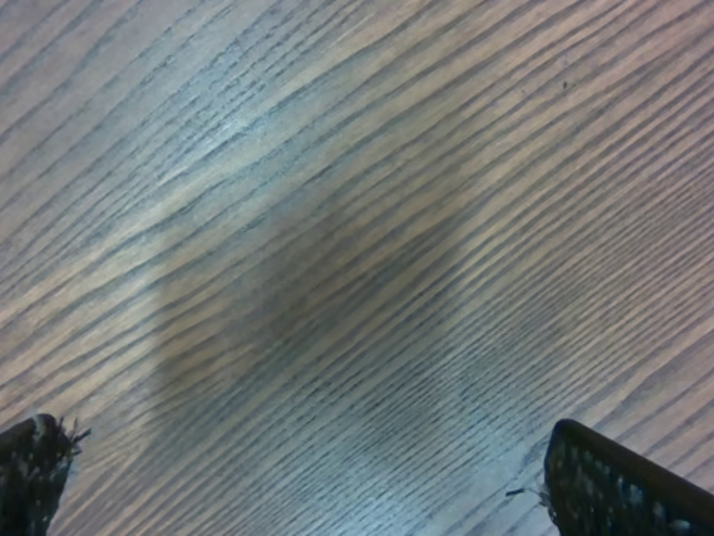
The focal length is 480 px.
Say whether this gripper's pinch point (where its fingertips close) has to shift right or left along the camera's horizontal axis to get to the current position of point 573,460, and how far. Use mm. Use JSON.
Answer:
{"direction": "right", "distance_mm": 48}

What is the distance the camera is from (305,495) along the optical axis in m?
0.189

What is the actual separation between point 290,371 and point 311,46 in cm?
11.8

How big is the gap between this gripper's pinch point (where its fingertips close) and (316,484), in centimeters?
10.8

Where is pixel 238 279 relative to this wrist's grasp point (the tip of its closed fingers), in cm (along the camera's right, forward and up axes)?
(-3.5, 8.1, 3.0)

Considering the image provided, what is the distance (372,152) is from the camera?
0.176 m

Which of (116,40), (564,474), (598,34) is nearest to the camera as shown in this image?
(564,474)

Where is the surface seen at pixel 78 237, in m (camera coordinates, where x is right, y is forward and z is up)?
(-0.102, 0.167, 0.011)

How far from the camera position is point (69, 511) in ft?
0.586

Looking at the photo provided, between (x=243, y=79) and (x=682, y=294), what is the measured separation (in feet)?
0.606

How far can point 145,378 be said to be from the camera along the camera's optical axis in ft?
0.577

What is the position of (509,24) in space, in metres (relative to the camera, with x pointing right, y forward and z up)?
(0.054, 0.176, 0.087)

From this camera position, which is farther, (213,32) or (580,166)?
(580,166)

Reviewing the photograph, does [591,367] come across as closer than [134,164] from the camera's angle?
No

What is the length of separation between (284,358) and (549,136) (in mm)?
128

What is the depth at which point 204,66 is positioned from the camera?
16.5cm

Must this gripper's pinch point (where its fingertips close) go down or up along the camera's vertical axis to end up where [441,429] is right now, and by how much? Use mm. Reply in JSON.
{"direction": "down", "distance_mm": 29}

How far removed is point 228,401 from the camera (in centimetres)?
18.1

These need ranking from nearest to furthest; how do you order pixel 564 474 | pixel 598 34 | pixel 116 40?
pixel 564 474 < pixel 116 40 < pixel 598 34

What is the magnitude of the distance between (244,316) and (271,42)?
0.099 meters

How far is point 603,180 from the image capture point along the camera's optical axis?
0.187 meters

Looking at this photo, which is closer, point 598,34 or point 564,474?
point 564,474

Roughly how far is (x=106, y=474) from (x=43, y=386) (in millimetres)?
42

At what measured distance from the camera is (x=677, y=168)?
0.190m

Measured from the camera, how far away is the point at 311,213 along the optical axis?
0.176 meters

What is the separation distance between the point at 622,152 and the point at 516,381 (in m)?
0.095

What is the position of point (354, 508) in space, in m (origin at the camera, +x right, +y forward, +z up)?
(-0.001, 0.193, -0.096)
